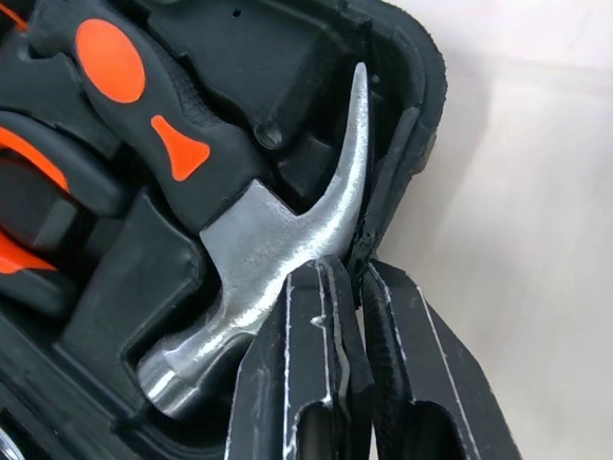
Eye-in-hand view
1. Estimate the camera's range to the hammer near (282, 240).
approx. 0.103 m
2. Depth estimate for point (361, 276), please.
approx. 0.095 m
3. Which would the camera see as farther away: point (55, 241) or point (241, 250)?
point (55, 241)
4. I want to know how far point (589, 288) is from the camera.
approx. 0.113 m
